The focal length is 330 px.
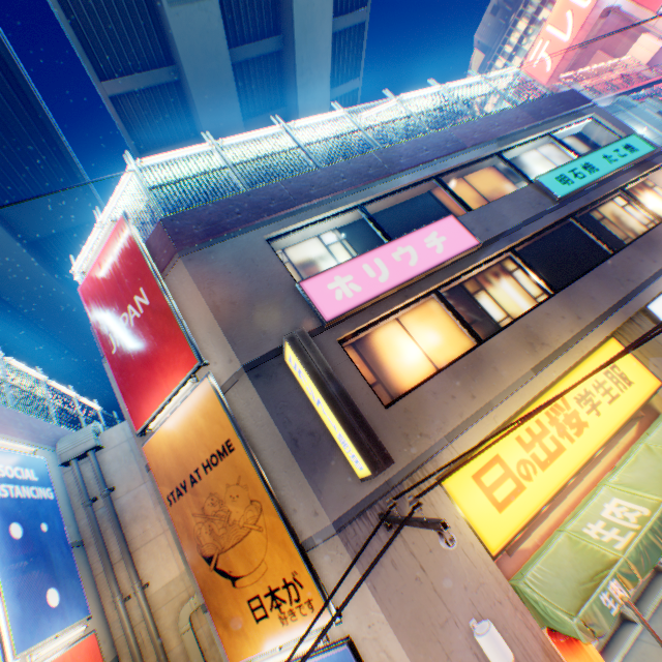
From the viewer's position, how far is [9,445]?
8445 millimetres

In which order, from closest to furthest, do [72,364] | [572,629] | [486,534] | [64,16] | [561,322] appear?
[572,629]
[486,534]
[561,322]
[64,16]
[72,364]

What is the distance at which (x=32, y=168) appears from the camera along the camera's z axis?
1634 cm

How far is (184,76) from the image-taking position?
1458 cm

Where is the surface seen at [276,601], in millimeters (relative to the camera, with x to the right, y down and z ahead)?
(-868, 4325, 5293)

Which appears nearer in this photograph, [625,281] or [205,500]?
[205,500]

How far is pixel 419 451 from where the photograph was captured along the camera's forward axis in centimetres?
574

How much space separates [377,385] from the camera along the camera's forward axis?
6.88 m

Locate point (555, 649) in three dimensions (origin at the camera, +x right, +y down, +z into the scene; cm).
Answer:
(335, 474, 493)

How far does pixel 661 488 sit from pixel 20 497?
517 inches

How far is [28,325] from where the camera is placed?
2312 centimetres

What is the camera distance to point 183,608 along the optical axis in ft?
29.6

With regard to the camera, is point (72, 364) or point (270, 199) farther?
point (72, 364)

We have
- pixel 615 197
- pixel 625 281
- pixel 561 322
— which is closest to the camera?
pixel 561 322

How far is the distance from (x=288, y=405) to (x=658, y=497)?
6144 millimetres

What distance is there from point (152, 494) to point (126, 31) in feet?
58.0

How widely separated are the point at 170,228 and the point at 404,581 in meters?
7.90

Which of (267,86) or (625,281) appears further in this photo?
(267,86)

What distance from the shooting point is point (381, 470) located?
4672 millimetres

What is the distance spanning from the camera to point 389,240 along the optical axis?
8148 mm

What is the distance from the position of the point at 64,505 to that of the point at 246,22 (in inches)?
809

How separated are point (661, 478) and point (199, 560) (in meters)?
8.35

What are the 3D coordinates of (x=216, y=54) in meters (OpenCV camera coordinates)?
(-4.95, -11.98, 14.33)
